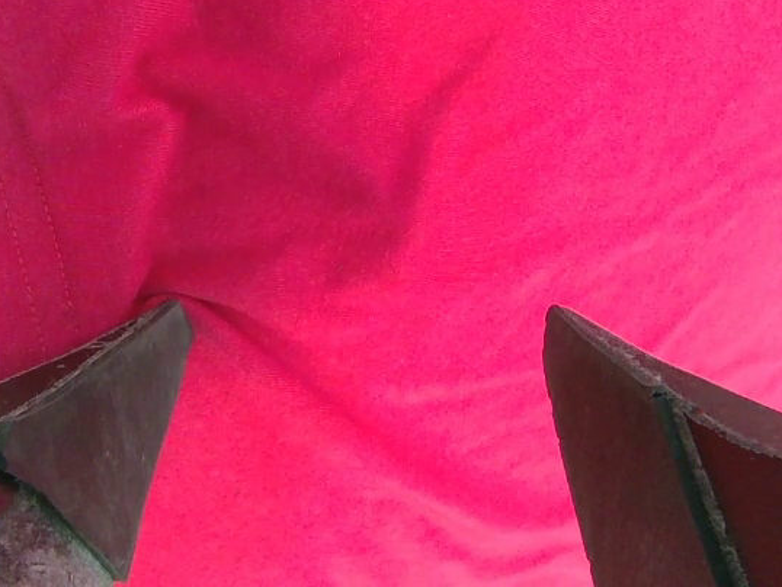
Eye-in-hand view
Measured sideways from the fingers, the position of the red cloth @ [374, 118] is 0.3cm to the right.
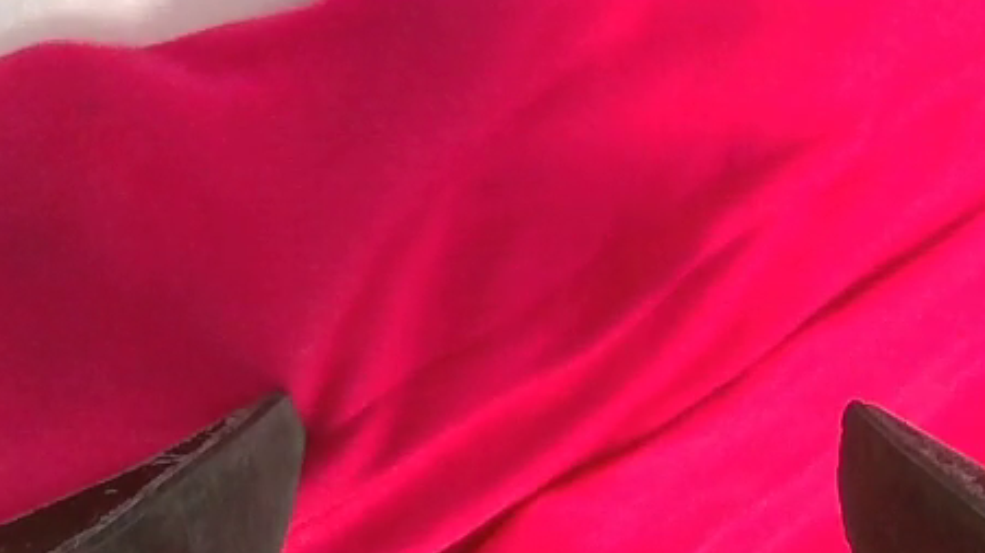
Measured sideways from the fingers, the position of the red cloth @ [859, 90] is 5.6cm to the right.
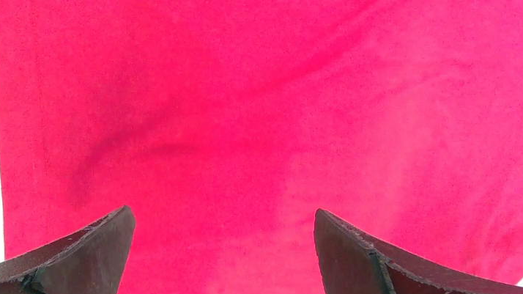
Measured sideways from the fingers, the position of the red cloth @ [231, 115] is 0.5cm to the right.
